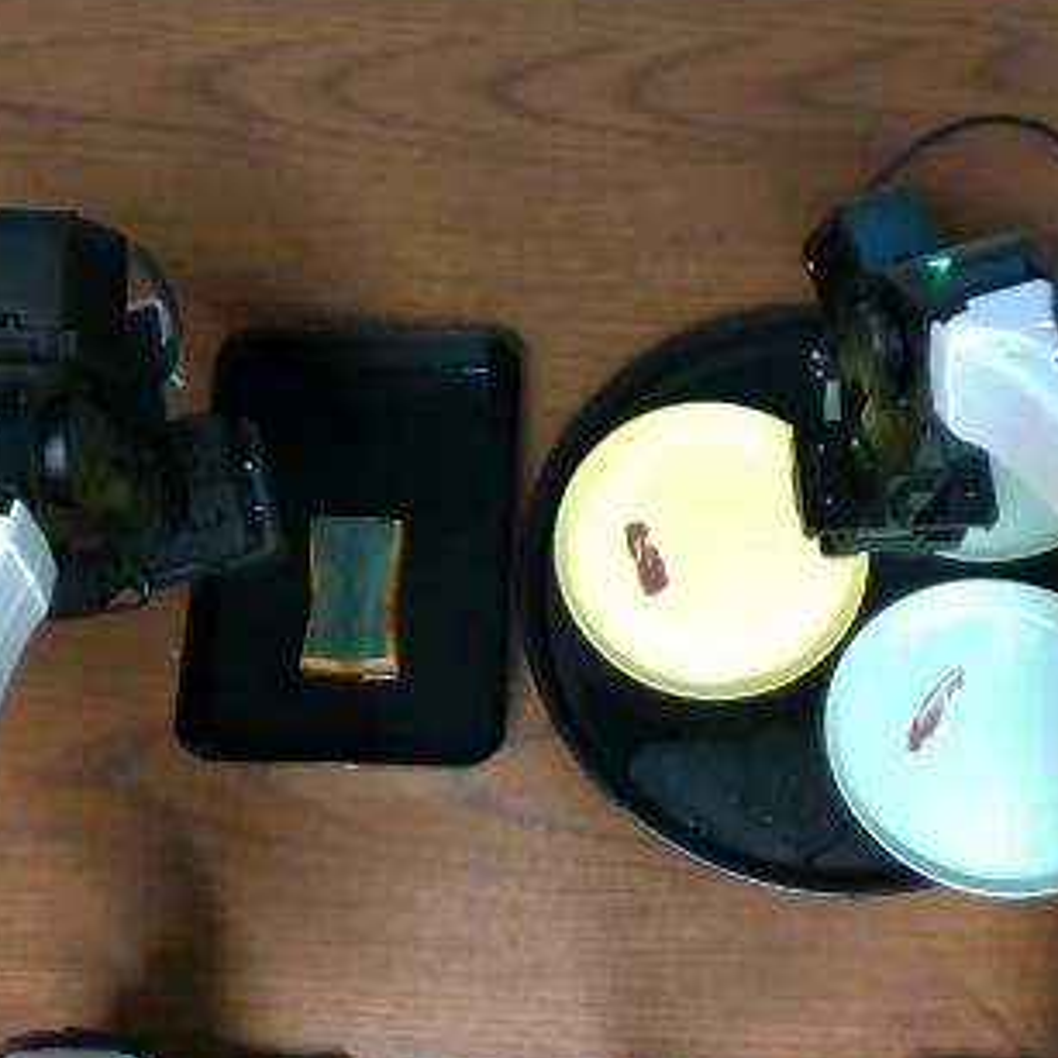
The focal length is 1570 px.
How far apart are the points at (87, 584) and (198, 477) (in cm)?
6.8
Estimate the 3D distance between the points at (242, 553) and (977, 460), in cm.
39.5
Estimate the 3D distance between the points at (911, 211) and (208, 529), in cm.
36.3
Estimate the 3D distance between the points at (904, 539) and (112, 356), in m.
0.425
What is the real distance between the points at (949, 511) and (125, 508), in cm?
42.8
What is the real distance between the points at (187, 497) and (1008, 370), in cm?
34.9
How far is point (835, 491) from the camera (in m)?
0.829
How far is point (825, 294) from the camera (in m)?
0.780
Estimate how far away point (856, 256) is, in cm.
75.2
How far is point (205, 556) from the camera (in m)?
0.688
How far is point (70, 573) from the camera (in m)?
0.697
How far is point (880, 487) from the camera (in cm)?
79.4
